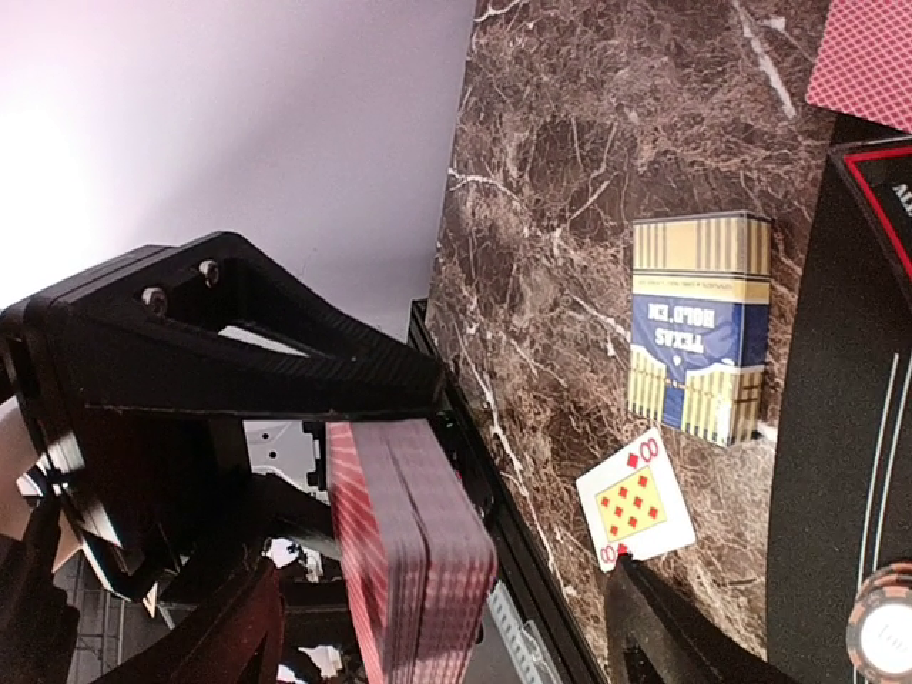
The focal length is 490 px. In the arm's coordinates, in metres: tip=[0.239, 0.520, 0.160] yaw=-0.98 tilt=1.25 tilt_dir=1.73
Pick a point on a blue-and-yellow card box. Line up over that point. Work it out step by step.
Blue-and-yellow card box: at (701, 267)
Where the gripper would land: (808, 475)
Error right in the picture ≈ -0.044 m
Error up in the picture ≈ 0.079 m
Picture right, in the arm's axes = (cos(yaw), sin(yaw)) = (cos(-0.98), sin(-0.98)) = (0.557, -0.830)
Picture up, in the arm's axes = (-sin(yaw), cos(yaw)) = (0.830, 0.557)
Move = error right × picture right + error up × picture up = -0.044 × (0.557, -0.830) + 0.079 × (0.830, 0.557) = (0.041, 0.081) m
Goal = tip + move = (0.239, 0.520) + (0.041, 0.081) = (0.280, 0.601) m
Distance to move = √(0.041² + 0.081²) = 0.091 m
Lined up already (within 0.02 m)? 0.091 ≥ 0.02, so no
